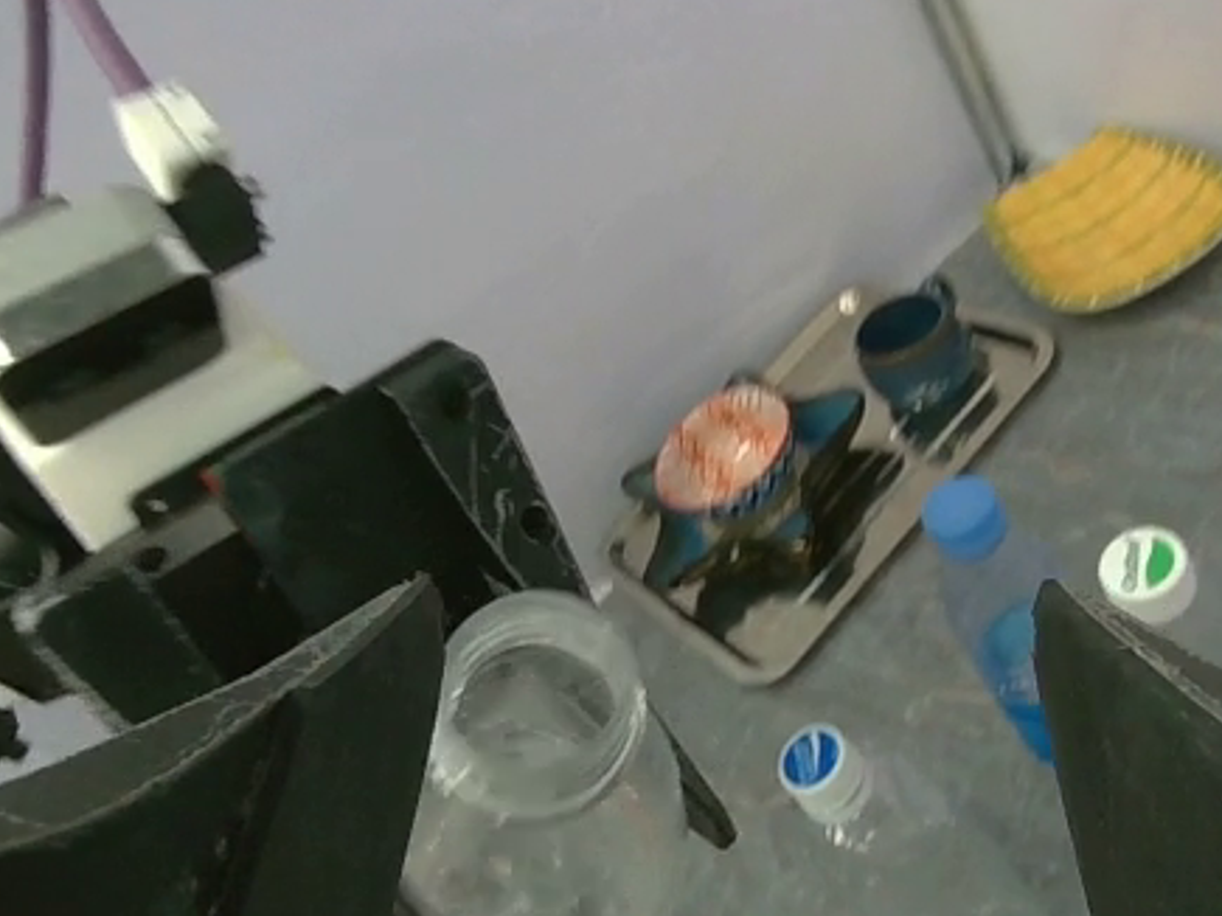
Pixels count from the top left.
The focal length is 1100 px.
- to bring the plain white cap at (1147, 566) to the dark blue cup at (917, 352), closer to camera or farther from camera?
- farther
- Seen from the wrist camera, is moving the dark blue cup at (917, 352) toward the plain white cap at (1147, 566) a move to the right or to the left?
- right
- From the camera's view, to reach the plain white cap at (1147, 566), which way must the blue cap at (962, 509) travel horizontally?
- right
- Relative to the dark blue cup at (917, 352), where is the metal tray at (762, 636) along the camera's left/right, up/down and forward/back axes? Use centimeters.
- 11.3 centimeters to the left; 20.3 centimeters down; 2.7 centimeters back
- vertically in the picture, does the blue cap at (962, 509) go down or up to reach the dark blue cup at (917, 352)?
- up
